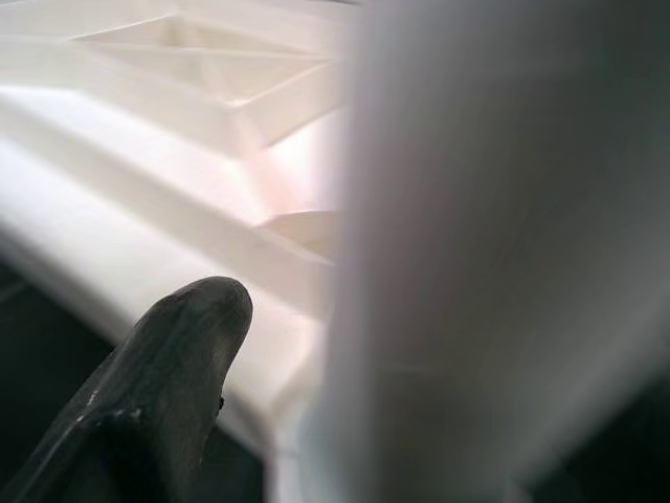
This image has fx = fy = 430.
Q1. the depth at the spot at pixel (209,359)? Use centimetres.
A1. It's about 7.5 cm away.

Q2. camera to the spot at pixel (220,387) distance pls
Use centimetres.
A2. Maybe 8.2 cm.

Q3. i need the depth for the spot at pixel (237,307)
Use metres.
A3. The spot at pixel (237,307) sits about 0.092 m away.

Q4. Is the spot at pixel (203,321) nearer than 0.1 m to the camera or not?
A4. yes

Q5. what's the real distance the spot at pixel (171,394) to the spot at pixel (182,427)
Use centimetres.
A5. The distance is about 0.6 cm.

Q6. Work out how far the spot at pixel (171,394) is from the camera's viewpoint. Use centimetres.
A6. Somewhere near 6.3 cm.

